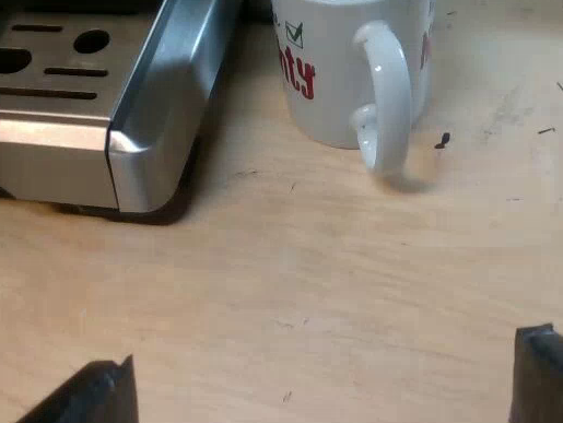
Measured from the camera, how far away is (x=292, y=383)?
11.49 inches

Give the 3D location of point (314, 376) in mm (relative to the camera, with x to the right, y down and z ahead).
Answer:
(14, 73, 292)

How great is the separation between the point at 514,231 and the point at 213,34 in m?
0.19

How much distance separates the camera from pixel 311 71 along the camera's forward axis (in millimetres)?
335

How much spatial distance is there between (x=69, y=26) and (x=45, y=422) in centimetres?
32.3

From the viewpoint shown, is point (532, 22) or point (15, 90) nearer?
point (15, 90)

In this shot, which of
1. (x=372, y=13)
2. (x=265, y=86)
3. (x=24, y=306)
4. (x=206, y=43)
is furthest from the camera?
(x=265, y=86)

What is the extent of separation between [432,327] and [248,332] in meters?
0.09

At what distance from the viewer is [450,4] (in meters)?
0.44

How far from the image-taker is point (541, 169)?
0.35 metres

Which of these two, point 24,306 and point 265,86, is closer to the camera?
point 24,306

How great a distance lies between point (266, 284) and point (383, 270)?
0.06 metres

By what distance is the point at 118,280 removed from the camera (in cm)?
33.5

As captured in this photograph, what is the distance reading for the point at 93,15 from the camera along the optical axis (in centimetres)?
37.2

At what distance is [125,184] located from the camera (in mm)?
328

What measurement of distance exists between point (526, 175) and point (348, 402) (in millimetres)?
156

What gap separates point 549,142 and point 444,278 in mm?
106

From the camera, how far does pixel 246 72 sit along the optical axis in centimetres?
41.9

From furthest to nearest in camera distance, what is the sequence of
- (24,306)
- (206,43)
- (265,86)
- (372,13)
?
1. (265,86)
2. (206,43)
3. (24,306)
4. (372,13)

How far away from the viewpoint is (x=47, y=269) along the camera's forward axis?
344 mm

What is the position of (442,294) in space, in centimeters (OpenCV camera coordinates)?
(7.6, 3.9, 31.1)

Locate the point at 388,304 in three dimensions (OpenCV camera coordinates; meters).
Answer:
(0.050, 0.044, 0.310)

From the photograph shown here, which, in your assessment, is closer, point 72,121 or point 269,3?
point 72,121
